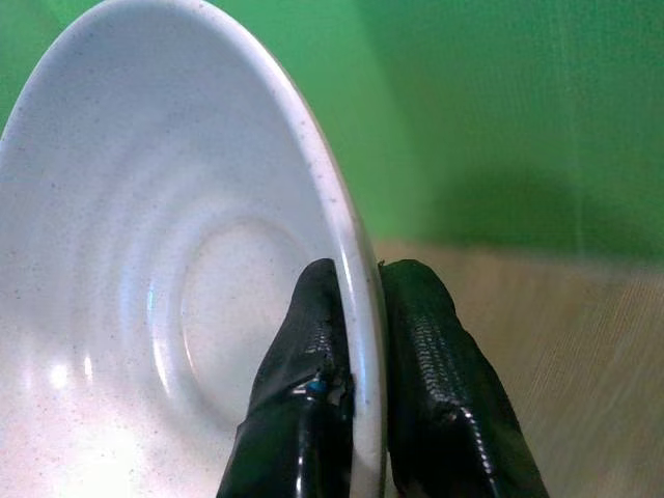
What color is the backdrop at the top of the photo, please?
Bright green
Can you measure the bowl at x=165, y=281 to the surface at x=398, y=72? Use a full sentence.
The real-world distance between the bowl at x=165, y=281 and the surface at x=398, y=72 is approximately 15.1 cm.
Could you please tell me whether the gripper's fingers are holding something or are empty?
Holding something
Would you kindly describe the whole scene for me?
Two black gripper fingers are pinching the rim of a pale, speckled dish with circular ridges inside. Behind it are a bright green backdrop and a brownish surface.
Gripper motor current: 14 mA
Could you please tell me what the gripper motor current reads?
The gripper motor current reads 14 mA.
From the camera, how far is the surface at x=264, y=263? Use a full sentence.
The depth of the surface at x=264, y=263 is 13.2 cm.
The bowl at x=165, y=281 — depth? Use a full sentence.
The depth of the bowl at x=165, y=281 is 15.0 cm.
